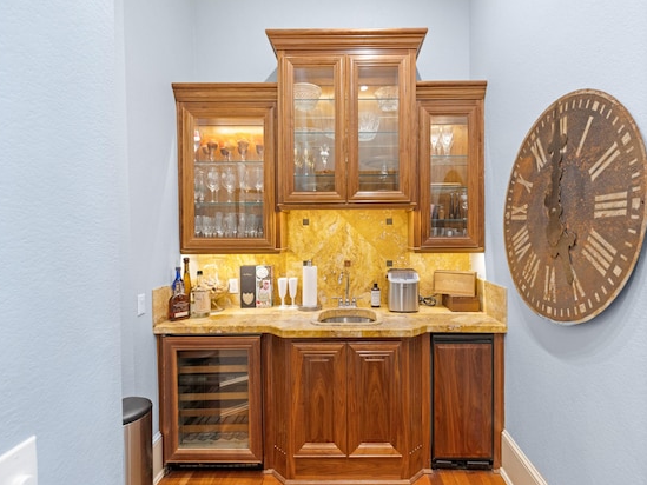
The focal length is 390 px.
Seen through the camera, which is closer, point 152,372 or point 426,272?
point 152,372

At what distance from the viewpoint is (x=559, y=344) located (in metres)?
1.75

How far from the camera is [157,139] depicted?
8.37ft

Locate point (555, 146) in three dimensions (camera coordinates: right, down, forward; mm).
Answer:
(1046, -432, 1696)

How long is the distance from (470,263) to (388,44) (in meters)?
1.71

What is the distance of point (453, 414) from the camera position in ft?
8.07

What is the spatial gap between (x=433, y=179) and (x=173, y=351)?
210cm

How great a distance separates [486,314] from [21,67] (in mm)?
2688

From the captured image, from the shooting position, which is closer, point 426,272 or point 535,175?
point 535,175

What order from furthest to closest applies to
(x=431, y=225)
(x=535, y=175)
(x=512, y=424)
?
(x=431, y=225) > (x=512, y=424) > (x=535, y=175)

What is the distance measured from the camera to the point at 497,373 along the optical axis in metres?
2.42

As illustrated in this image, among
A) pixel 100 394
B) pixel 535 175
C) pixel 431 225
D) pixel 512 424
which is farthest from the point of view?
pixel 431 225

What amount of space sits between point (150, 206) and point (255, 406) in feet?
4.70

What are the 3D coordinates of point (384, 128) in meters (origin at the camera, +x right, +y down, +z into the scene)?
(0.43, -0.79, 2.66)

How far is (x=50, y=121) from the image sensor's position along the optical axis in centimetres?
68

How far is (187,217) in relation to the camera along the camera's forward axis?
2.81 metres

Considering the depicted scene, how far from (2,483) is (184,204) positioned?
2367 millimetres

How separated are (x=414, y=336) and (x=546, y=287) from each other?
86 cm

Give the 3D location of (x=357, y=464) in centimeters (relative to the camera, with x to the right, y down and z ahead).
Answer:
(21, 137, 239)

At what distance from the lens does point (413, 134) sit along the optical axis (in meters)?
2.60

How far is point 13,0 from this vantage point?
601mm

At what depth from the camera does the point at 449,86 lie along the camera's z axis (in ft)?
8.71

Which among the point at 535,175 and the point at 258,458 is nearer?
the point at 535,175
